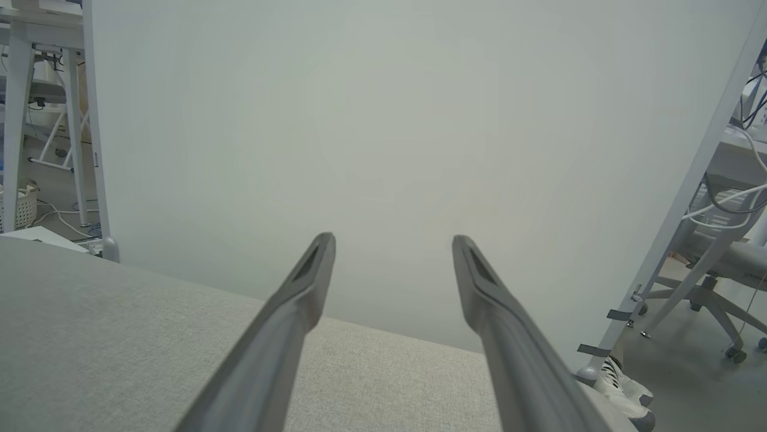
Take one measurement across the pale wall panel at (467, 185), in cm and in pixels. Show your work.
Real size ≈ 122.0 cm
Edge pixels: (105, 185), (696, 185)
Apparent size = 696 - 105 = 591 px
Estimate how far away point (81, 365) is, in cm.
27.1
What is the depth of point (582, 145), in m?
0.483
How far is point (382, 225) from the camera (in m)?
0.588
